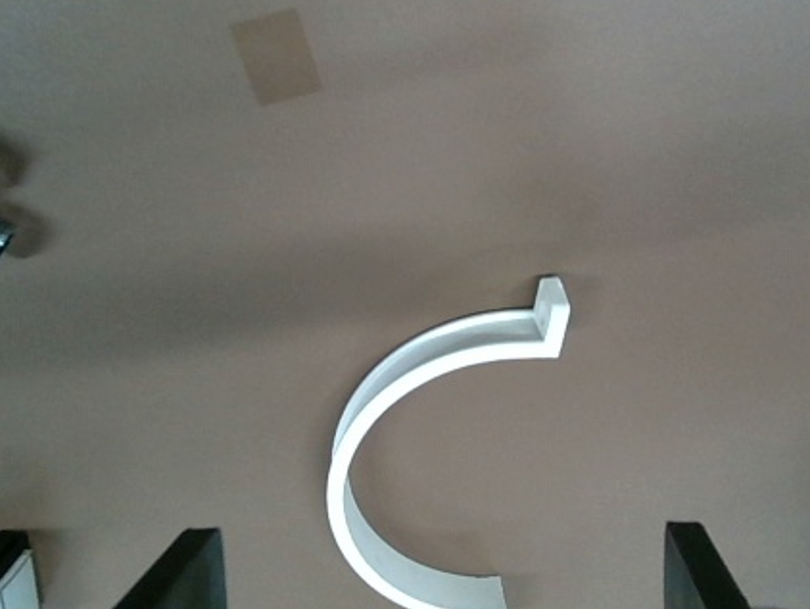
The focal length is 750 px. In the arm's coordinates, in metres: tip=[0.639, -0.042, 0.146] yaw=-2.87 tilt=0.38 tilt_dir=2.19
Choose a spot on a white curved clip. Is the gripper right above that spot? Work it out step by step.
White curved clip: pixel (500, 335)
Where the gripper would land: (417, 253)
Gap right in the image ≈ 0.030 m
Gap up in the image ≈ -0.033 m
Image right, in the arm's axes = (cos(yaw), sin(yaw)) = (cos(-2.87), sin(-2.87)) = (-0.963, -0.268)
Image up, in the arm's axes = (-sin(yaw), cos(yaw)) = (0.268, -0.963)
Move = gap right · image right + gap up · image up = 0.030 · (-0.963, -0.268) + (-0.033) · (0.268, -0.963) = (-0.038, 0.024) m
Goal = tip + move = (0.639, -0.042) + (-0.038, 0.024) = (0.601, -0.018) m
Length of the move = √((-0.038)² + 0.024²) = 0.045 m
Lined up (within 0.02 m)? 0.045 ≥ 0.02, so no
